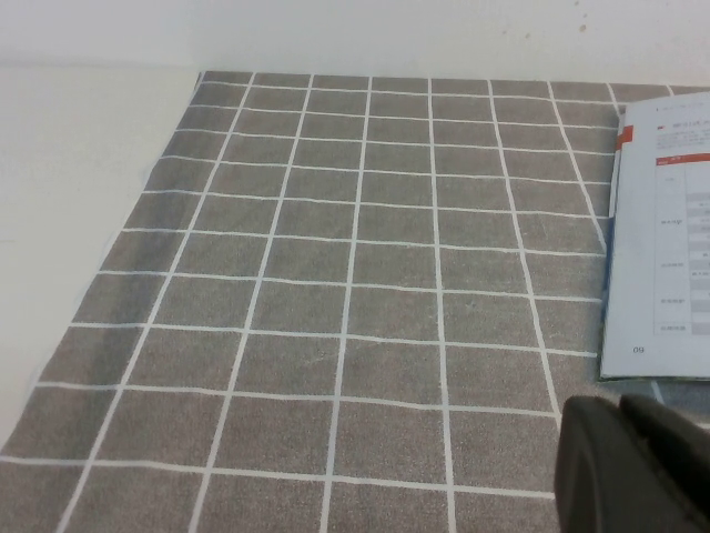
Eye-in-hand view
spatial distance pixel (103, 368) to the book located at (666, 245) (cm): 32.3
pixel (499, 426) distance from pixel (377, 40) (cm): 38.1
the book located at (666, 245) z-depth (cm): 40.1
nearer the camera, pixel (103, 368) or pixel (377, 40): pixel (103, 368)
